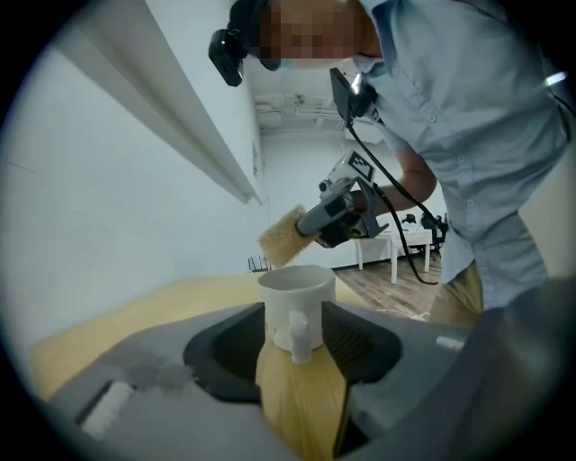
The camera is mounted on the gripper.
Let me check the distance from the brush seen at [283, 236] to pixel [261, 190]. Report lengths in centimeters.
219.7cm

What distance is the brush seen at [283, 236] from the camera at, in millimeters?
177mm

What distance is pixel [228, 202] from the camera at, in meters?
1.159m

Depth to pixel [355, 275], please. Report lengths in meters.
1.978m

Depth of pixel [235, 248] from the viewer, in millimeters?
1279mm

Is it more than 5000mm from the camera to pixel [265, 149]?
No

